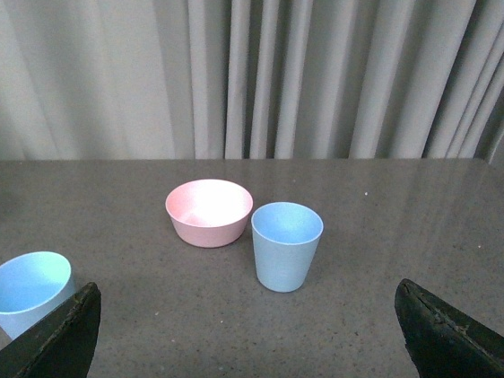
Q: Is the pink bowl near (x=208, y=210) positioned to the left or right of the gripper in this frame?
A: From what I can see, left.
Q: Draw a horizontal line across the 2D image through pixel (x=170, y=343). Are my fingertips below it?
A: No.
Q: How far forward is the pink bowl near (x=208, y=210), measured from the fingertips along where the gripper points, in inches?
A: About 15.6 inches, forward only.
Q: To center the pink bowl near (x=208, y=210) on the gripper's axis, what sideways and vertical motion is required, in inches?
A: It's 0.9 inches to the left and 8.0 inches down in the gripper's frame.
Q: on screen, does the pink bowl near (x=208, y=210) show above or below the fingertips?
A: The pink bowl near (x=208, y=210) appears above the fingertips in the picture.
